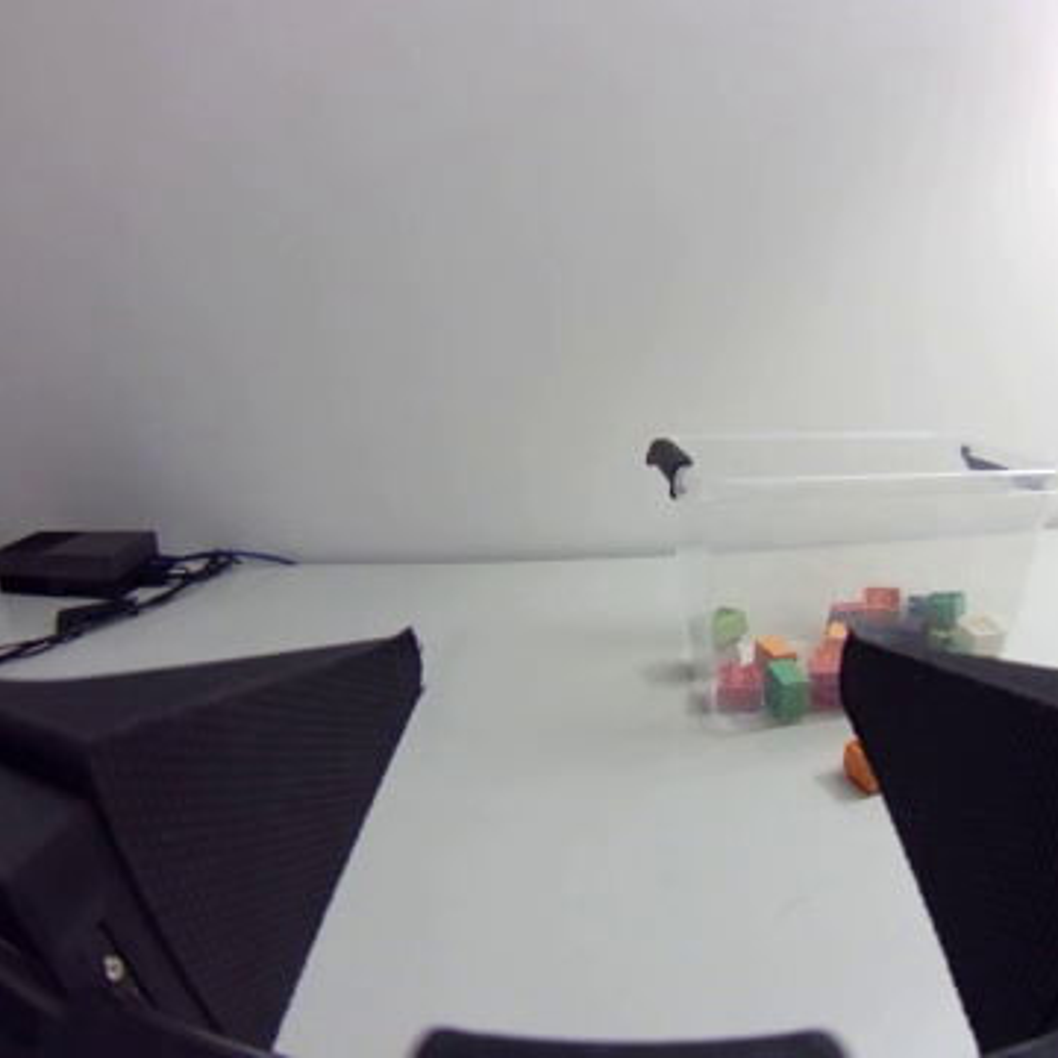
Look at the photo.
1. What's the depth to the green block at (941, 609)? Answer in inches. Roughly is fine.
The green block at (941, 609) appears at a camera distance of 17 inches.
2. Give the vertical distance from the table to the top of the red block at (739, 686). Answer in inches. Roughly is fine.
Measured up from the table, the highest point of the red block at (739, 686) is at 2 inches.
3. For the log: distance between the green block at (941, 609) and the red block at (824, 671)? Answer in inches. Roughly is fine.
As the crow flies, the green block at (941, 609) to the red block at (824, 671) is 4 inches.
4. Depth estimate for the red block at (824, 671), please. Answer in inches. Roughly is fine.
The red block at (824, 671) sits 17 inches from the camera.
